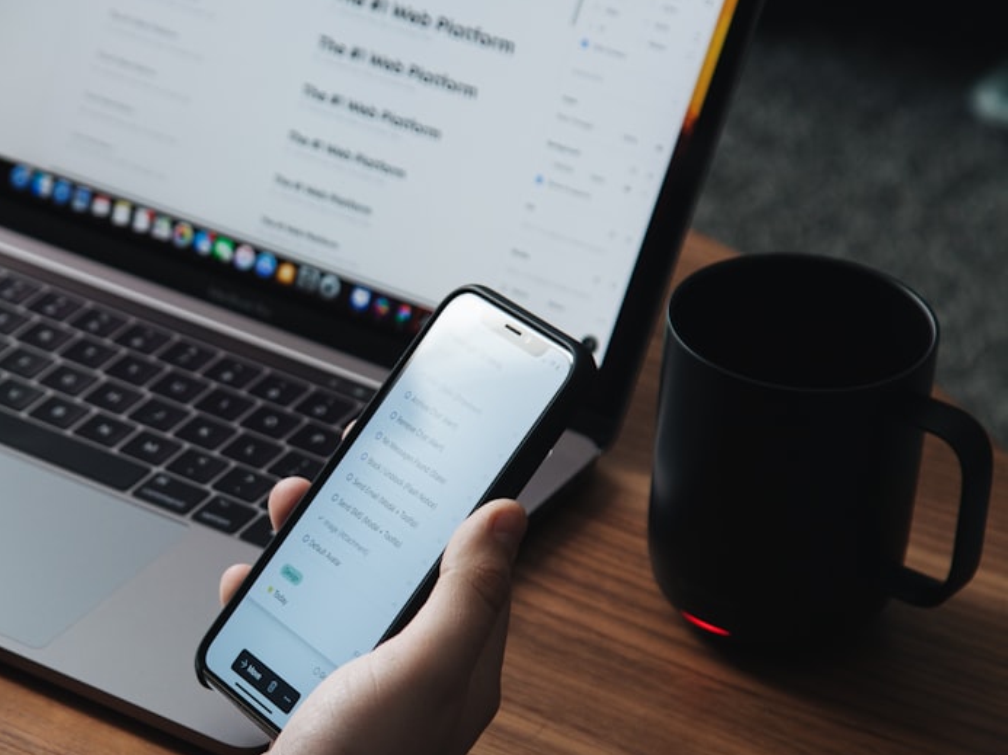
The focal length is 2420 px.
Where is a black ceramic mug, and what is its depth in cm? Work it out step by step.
Pixel: (800, 450)
Endpoints: (797, 645), (803, 255)
Size in the image = sqrt((803 - 797)**2 + (645 - 255)**2) = 390 px
True size ~ 11.7 cm
Depth = focal length * true size / size in the image = 2420 * 11.7 / 390 = 72.6 cm
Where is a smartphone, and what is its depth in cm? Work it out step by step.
Pixel: (396, 499)
Endpoints: (234, 700), (540, 320)
Size in the image = sqrt((540 - 234)**2 + (700 - 320)**2) = 488 px
True size ~ 14.1 cm
Depth = focal length * true size / size in the image = 2420 * 14.1 / 488 = 69.9 cm
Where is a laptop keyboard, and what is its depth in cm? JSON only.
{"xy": [60, 376], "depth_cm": 86.0}
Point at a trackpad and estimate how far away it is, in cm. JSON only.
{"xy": [0, 534], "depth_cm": 77.9}
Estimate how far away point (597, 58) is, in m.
0.816
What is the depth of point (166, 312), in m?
0.903
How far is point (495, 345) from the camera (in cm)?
70.4
